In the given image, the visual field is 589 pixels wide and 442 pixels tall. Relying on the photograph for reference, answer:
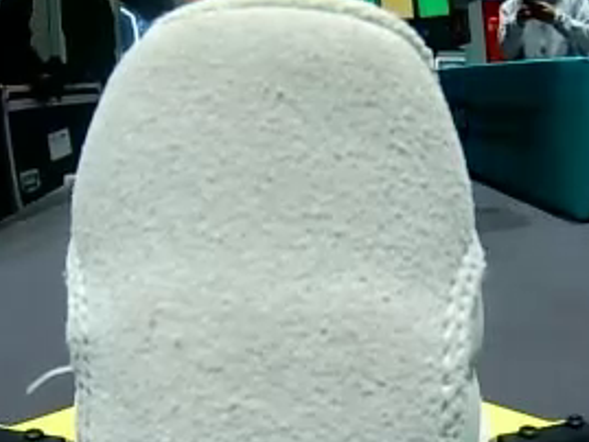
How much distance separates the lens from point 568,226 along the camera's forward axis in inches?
13.60

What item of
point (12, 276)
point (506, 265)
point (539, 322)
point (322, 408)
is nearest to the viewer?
point (322, 408)

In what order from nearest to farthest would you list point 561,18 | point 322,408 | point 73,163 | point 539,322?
point 322,408 → point 539,322 → point 561,18 → point 73,163

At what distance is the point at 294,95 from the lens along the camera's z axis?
53mm

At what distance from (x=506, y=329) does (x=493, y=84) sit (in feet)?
1.18

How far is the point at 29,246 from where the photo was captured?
40.3cm

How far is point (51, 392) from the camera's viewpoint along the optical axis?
17.4cm

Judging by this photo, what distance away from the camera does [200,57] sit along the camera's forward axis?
0.176ft

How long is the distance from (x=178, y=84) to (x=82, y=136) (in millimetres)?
2654

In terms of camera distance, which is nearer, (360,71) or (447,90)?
(360,71)

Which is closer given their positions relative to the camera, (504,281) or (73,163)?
(504,281)

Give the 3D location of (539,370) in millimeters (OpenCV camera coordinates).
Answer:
(104, 63, 170)

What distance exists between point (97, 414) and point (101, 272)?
1.9cm

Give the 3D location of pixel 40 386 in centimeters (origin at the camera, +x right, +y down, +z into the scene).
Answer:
(-11.5, 7.5, 17.9)

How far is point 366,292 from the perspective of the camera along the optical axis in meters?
0.05

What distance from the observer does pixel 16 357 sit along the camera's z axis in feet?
0.66

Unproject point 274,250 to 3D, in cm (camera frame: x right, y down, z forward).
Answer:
(-0.2, 0.3, 5.1)

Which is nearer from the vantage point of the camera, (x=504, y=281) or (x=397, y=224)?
(x=397, y=224)

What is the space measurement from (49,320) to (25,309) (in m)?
0.03

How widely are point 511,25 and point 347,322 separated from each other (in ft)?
7.20

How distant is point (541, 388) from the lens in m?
0.16

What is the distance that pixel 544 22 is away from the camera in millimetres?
1704
